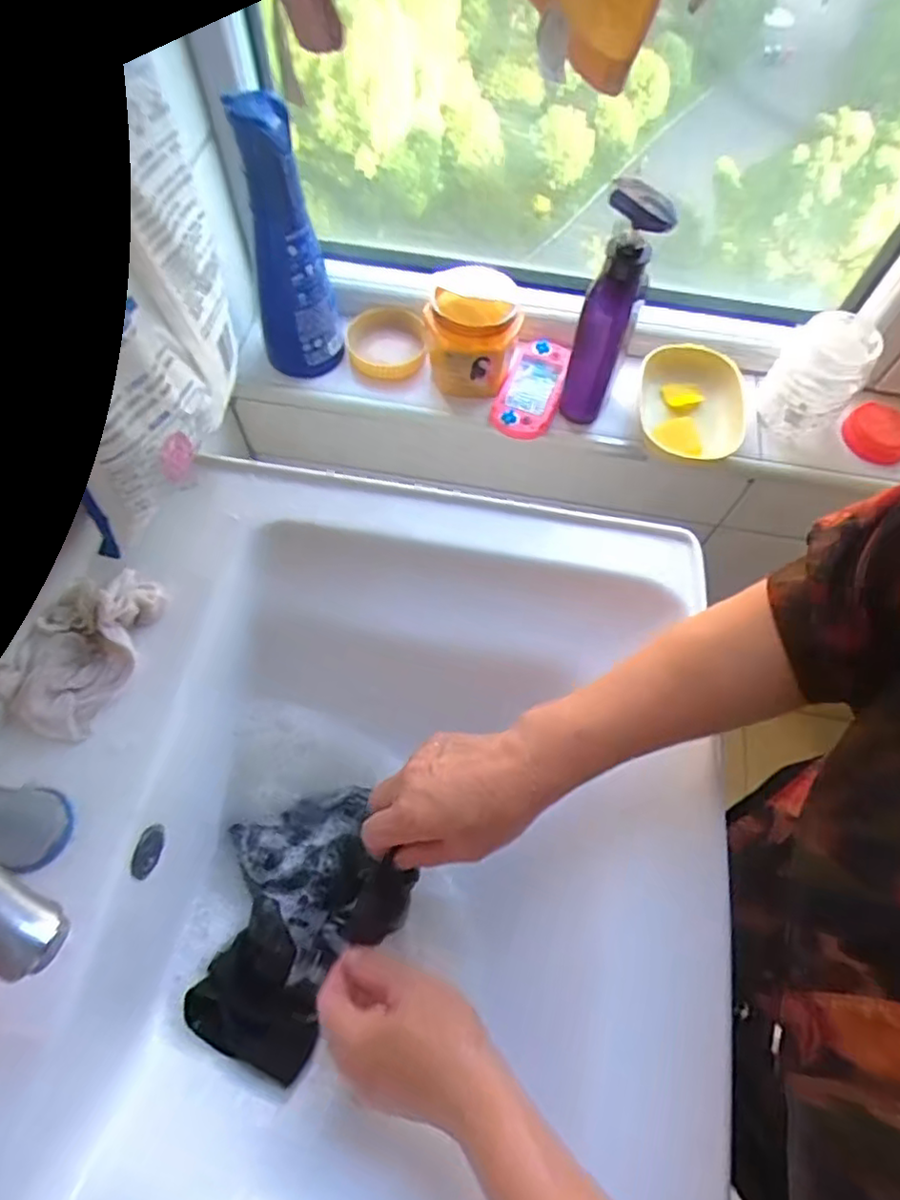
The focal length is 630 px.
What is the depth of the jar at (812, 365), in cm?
65.1
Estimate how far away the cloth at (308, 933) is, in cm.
45.5
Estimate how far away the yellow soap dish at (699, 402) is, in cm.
68.3
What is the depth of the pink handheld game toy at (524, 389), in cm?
69.2
